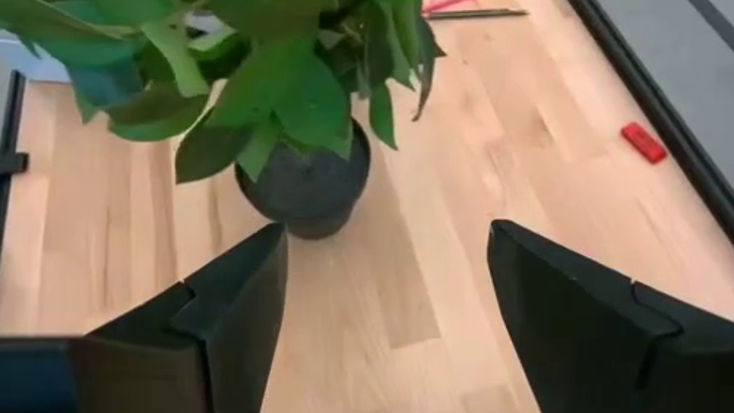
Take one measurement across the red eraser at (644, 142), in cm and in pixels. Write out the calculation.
Physical span ~ 4.9 cm
Endpoints: (627, 126), (662, 159)
Span in the image = sqrt((662 - 627)**2 + (159 - 126)**2) = 48 px
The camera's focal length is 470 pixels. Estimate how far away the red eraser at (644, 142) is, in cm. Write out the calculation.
Distance from the camera = focal length * physical span / span in the image = 470 * 4.9 / 48 = 48.0 cm
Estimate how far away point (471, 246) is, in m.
0.467
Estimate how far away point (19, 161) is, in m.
0.539
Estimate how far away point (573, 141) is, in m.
0.519
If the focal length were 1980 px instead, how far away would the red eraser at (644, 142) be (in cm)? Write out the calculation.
Distance from the camera = focal length * physical span / span in the image = 1980 * 4.9 / 48 = 202.1 cm
